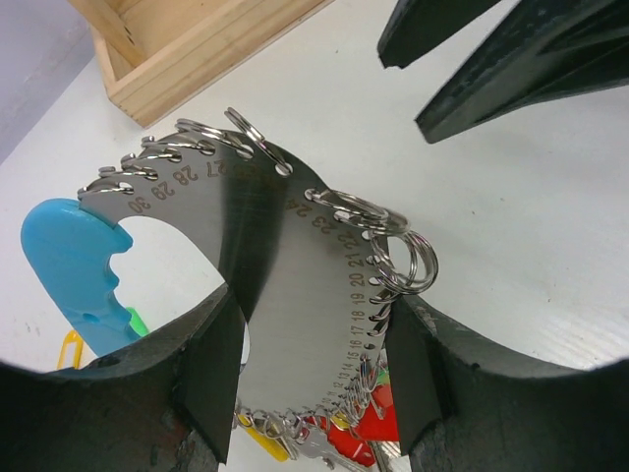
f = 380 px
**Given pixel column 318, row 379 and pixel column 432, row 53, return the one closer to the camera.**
pixel column 318, row 379

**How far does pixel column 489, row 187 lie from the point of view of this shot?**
approx. 0.262 m

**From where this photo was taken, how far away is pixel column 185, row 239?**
approx. 0.337 m

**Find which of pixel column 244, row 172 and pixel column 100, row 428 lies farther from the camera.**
pixel column 244, row 172

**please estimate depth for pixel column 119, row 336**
approx. 0.145 m

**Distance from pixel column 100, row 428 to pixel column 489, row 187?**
approx. 0.263 m

